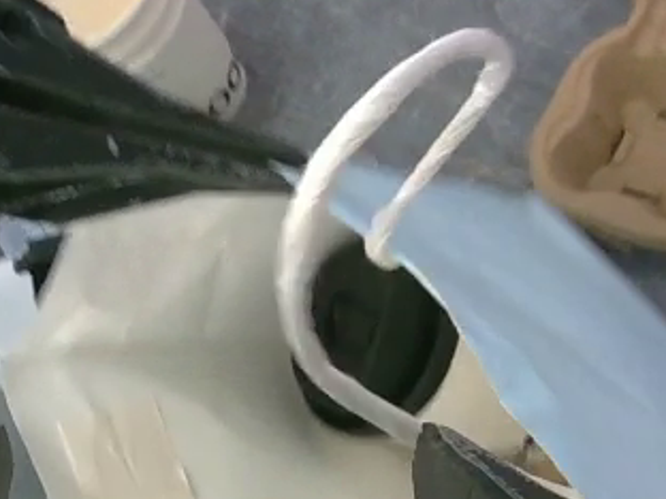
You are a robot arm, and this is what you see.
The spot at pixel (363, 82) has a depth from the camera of 56.6 cm.
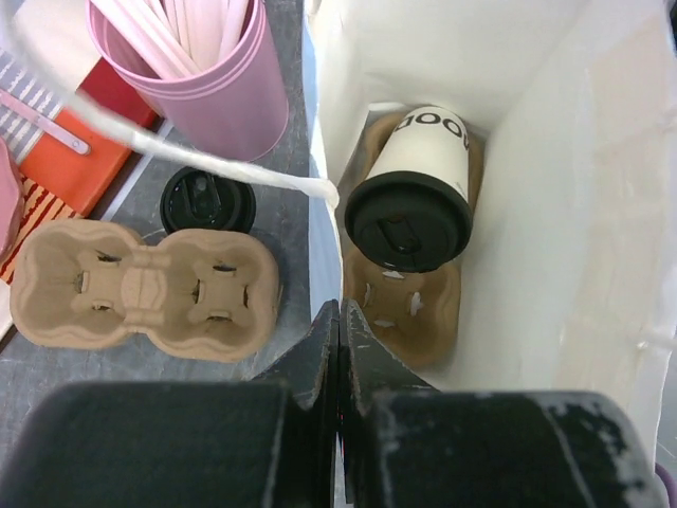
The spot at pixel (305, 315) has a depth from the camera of 38.9 cm.
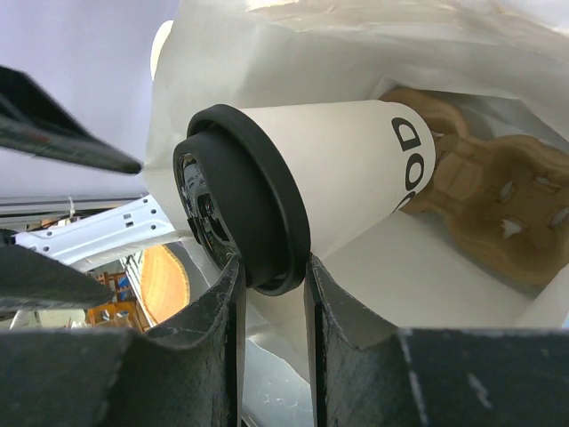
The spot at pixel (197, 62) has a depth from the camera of 19.3 cm.
